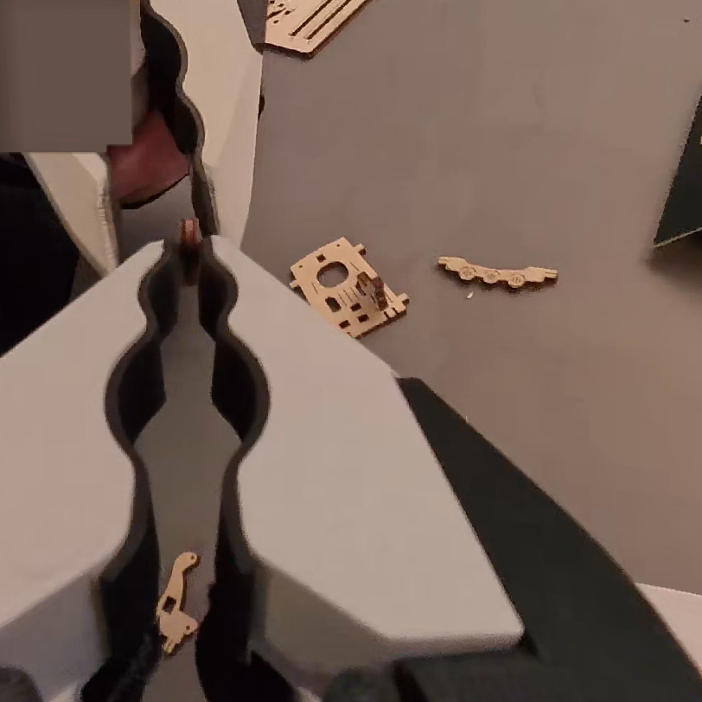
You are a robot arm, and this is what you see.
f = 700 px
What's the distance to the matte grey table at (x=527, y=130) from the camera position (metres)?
0.314 metres
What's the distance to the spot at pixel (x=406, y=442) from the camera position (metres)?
0.090 metres
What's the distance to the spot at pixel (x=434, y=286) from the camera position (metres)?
0.283 metres
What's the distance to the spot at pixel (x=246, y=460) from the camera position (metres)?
0.083 metres
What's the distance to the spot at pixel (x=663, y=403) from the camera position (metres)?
0.243 metres
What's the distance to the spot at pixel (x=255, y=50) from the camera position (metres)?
0.184 metres
